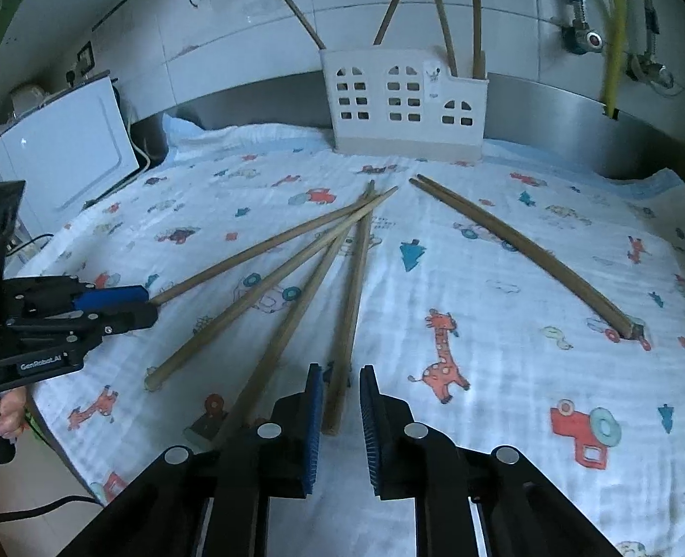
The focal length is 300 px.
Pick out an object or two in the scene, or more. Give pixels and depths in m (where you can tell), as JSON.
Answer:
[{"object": "white appliance", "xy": [63, 160]}, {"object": "white house-shaped holder", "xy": [407, 106], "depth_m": 0.302}]

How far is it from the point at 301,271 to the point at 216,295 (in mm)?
61

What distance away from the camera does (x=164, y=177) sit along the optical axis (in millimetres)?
431

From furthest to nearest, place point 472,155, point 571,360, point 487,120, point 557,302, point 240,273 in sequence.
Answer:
point 487,120 → point 472,155 → point 240,273 → point 557,302 → point 571,360

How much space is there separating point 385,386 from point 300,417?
0.061m

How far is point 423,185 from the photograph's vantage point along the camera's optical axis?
0.273 metres

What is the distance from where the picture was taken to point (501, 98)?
327mm

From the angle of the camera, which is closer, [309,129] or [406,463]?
[406,463]

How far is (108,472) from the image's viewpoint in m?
0.098

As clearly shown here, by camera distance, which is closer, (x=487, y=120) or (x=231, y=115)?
(x=487, y=120)

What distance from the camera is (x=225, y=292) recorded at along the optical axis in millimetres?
195

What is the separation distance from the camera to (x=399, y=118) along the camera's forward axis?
1.033 ft

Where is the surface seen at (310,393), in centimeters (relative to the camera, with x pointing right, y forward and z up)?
(-1.1, 9.6, -3.8)

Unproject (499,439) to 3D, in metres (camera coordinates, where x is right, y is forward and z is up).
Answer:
(0.069, 0.104, -0.068)

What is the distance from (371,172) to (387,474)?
0.985 feet

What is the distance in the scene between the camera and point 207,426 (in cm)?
12.3

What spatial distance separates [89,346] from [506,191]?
36.3 centimetres

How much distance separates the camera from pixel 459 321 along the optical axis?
0.155 m
